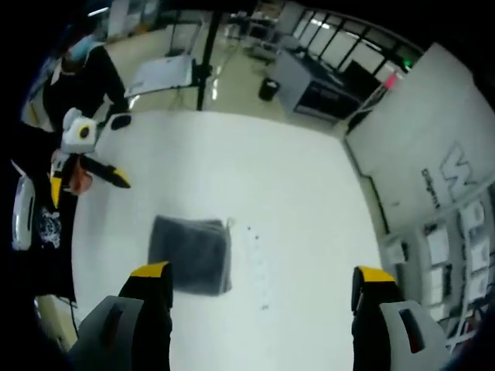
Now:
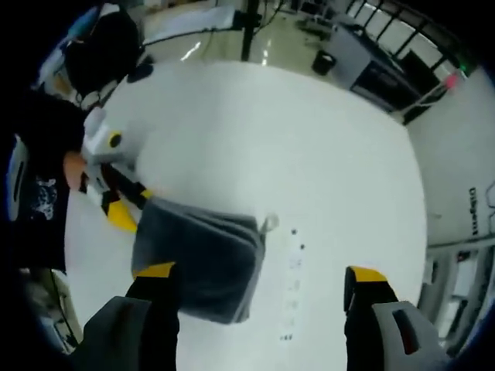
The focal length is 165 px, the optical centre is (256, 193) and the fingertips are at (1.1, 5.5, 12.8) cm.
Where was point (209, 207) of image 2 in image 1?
[184, 216]
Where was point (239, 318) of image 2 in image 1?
[223, 288]
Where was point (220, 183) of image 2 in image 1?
[191, 200]
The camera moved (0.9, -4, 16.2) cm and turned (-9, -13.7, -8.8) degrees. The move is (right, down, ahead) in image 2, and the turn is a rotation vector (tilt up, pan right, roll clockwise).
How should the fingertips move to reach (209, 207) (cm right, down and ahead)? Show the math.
Same point in image 1: (184, 216)
Lens distortion: too large to triangulate
Estimated depth: about 27.4 cm
Right of the camera: about -8.0 cm
Down from the camera: about 2.5 cm
From the fingertips = (right, down, depth) - fingertips = (-8.0, 2.5, 27.4) - (1.1, 5.5, 12.8) = (-9.1, -3.0, 14.6) cm
Between the fingers? no
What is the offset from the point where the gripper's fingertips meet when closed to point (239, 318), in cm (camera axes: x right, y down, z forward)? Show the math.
Same point in image 1: (223, 288)
Lens distortion: too large to triangulate
Estimated depth: about 19.9 cm
Right of the camera: about -2.7 cm
Down from the camera: about 19.3 cm
From the fingertips = (right, down, depth) - fingertips = (-2.7, 19.3, 19.9) - (1.1, 5.5, 12.8) = (-3.8, 13.8, 7.1) cm
Between the fingers? no
